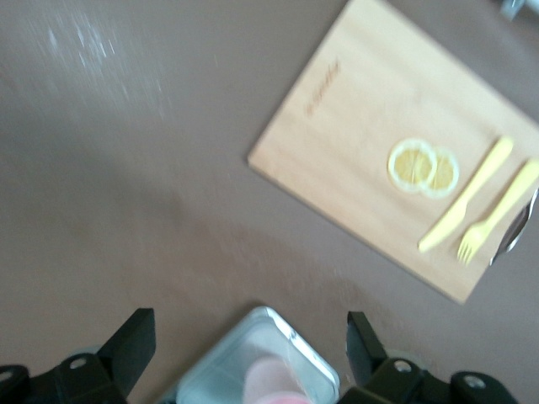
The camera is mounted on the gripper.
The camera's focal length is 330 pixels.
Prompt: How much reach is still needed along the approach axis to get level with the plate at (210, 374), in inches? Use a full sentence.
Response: Along where the gripper points, the separation between its tips and the plate at (210, 374) is 7.5 inches.

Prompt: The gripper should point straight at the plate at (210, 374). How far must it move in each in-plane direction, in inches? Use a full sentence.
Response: The sideways and vertical offset from the gripper's axis to the plate at (210, 374) is 2.3 inches to the left and 5.7 inches down.

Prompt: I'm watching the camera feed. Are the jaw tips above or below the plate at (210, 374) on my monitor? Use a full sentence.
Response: In the shot, the jaw tips are above the plate at (210, 374).

